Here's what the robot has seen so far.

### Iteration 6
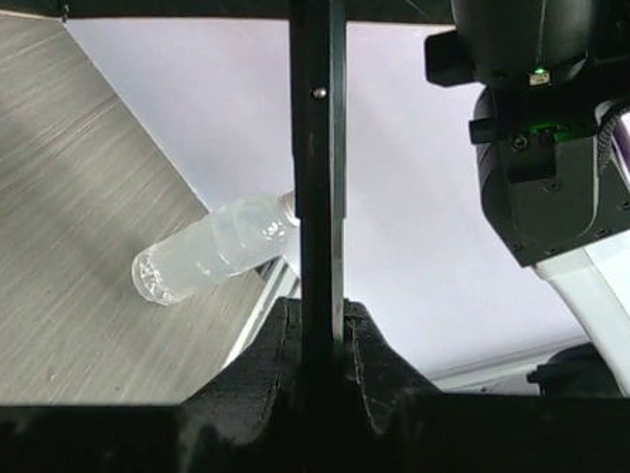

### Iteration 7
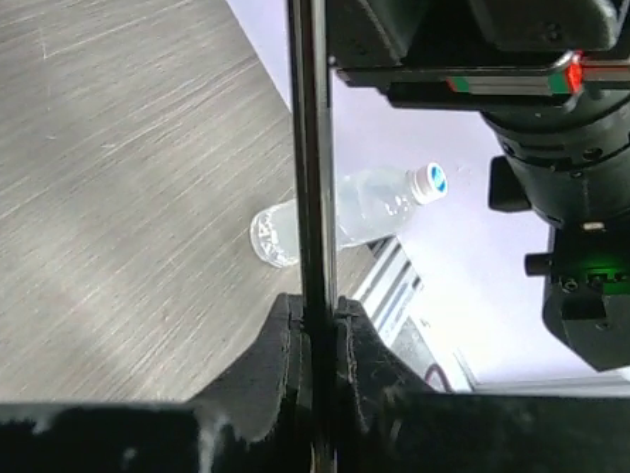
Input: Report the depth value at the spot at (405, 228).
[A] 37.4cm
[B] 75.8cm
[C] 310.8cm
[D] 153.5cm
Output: B
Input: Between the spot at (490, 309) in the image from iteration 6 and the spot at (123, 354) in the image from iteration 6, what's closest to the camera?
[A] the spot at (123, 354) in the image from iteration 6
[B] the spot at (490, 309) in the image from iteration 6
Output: A
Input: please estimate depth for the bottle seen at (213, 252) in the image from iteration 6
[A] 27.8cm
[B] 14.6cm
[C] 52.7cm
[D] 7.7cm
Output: C
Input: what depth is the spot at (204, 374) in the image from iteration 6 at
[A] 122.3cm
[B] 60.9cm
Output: B
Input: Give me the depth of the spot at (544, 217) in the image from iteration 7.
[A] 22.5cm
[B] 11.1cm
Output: A
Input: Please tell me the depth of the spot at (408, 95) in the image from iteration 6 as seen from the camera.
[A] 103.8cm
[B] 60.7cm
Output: B
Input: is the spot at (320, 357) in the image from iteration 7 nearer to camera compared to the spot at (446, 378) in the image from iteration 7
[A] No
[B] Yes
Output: B
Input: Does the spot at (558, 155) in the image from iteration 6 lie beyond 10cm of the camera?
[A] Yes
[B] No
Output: A
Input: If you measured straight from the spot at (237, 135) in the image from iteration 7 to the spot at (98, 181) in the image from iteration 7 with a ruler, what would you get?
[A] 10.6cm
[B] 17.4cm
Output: B
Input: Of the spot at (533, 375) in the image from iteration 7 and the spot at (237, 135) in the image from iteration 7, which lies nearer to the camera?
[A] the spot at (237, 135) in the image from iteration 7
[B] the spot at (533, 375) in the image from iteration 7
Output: A
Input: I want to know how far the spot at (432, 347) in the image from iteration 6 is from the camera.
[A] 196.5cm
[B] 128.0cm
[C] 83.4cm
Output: C
